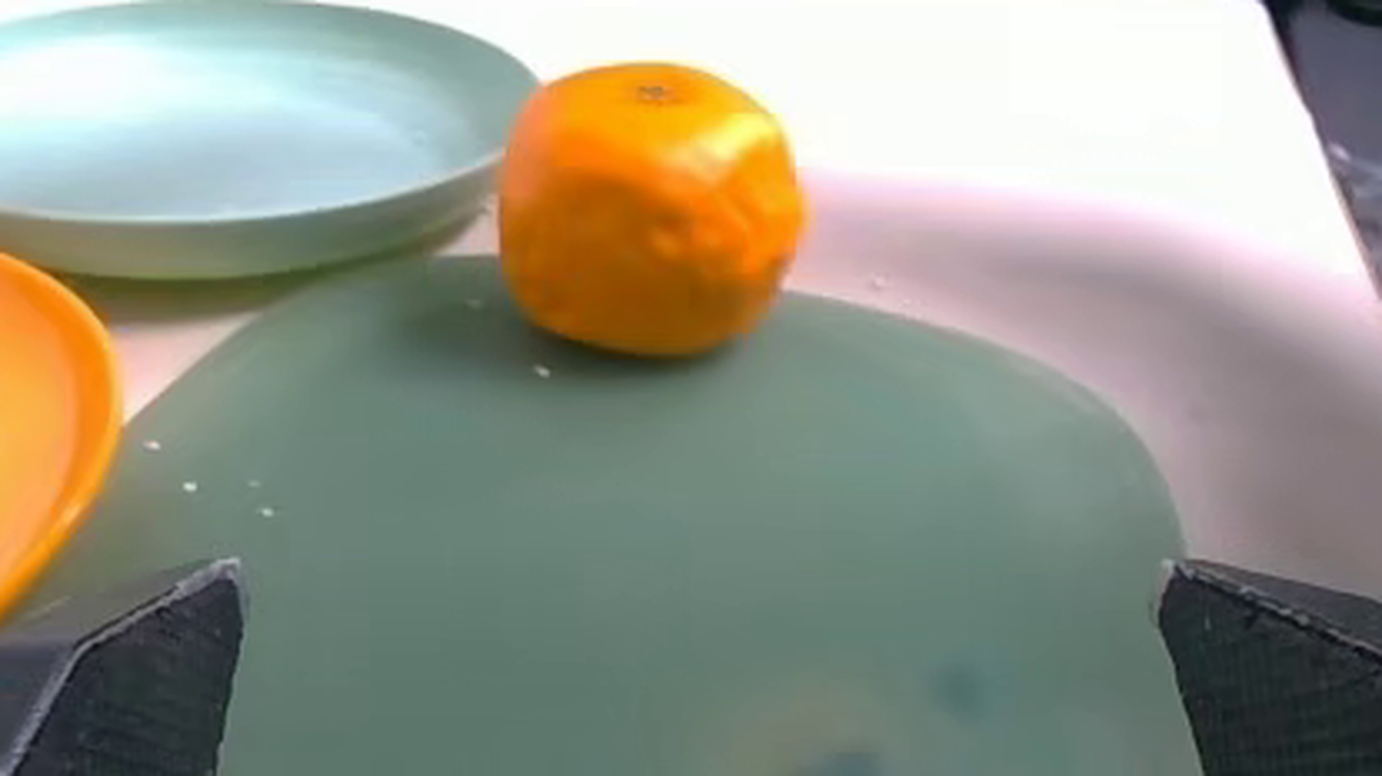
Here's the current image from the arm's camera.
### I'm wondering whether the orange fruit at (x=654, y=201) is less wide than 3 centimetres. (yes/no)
No.

